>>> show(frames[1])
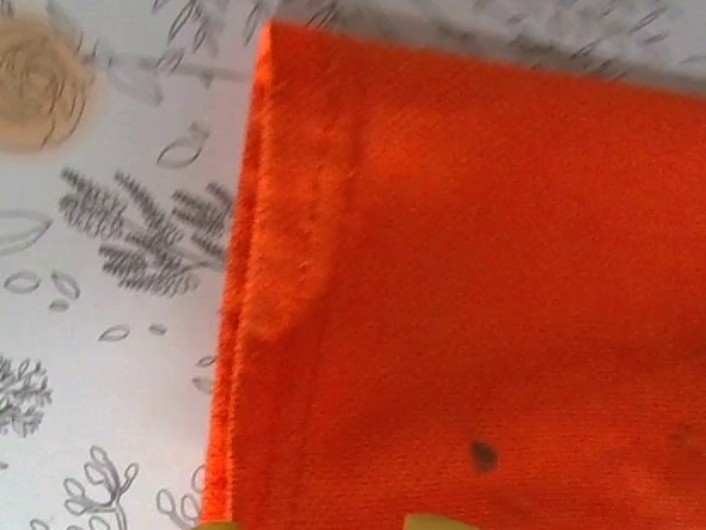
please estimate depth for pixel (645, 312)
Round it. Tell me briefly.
Depth: 14 centimeters.
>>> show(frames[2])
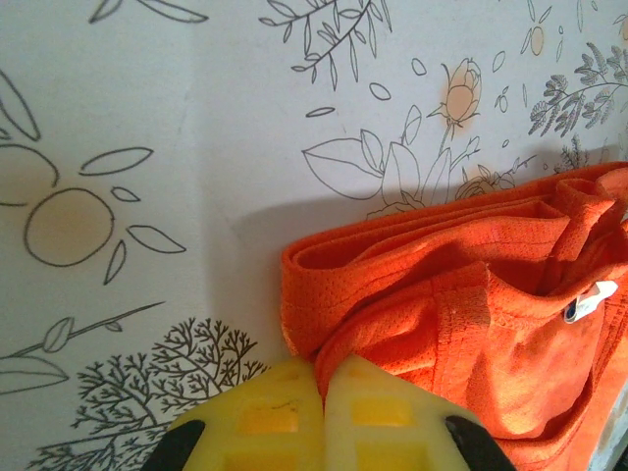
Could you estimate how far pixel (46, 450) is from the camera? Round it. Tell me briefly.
Estimated at 6 centimeters.
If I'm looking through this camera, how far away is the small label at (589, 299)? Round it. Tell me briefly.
About 14 centimeters.
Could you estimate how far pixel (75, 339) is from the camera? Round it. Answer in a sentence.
It's 6 centimeters away.
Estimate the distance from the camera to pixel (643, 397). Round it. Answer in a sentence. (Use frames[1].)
The depth is 14 centimeters.
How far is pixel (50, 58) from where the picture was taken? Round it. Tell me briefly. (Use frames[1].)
Looks like 13 centimeters.
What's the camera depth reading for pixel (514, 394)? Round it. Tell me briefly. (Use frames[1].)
Maybe 14 centimeters.
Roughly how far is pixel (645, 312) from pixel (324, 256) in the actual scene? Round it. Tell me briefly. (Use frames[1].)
7 centimeters
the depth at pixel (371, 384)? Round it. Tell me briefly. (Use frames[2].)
8 centimeters, roughly.
